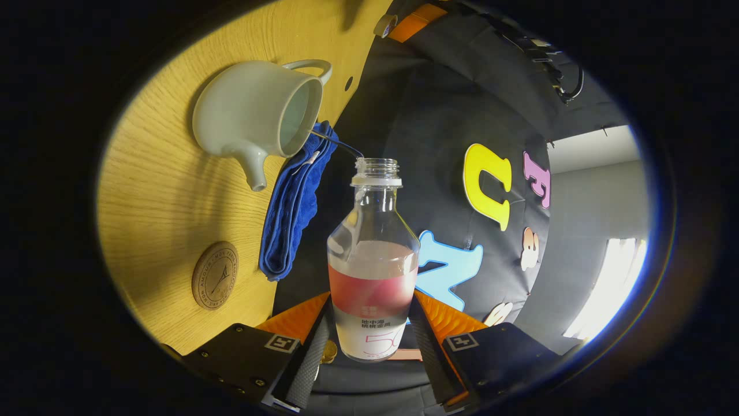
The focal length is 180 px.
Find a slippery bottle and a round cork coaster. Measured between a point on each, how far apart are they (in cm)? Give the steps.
Slippery bottle: at (373, 244), depth ≈ 9.8 cm
Round cork coaster: at (221, 263), depth ≈ 11.7 cm
Offset across the image ≈ 13.5 cm
Depth offset = 11.7 − 9.8 = 1.9 cm
Straight-line distance = √(offset across the image² + depth offset²) = √(13.5² + 1.9²) = 13.6 cm
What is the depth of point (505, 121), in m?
0.575
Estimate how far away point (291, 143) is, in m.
0.095
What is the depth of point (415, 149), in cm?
53.3
